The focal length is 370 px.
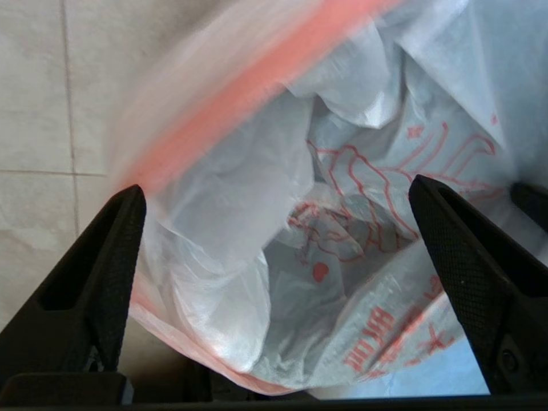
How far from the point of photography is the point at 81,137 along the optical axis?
0.390 meters

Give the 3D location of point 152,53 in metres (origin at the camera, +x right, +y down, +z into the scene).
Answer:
(-0.126, -0.156, 0.375)

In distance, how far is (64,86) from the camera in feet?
1.197

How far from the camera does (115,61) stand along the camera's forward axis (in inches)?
14.50

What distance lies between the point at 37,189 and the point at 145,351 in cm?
30.6

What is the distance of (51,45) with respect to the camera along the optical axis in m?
0.348

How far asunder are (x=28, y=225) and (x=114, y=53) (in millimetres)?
226

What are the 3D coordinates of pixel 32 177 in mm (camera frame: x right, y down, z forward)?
(-271, -32, 394)

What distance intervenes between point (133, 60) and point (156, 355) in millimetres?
442

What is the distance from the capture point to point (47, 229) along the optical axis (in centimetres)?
42.7

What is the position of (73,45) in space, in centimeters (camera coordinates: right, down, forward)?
(-19.8, -15.8, 35.2)

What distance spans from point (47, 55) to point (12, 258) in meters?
0.249

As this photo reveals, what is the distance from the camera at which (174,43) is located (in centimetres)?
38.3

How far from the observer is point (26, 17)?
0.335 meters

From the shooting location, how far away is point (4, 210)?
403 mm

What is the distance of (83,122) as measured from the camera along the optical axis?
384 millimetres

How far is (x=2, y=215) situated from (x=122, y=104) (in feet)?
0.636
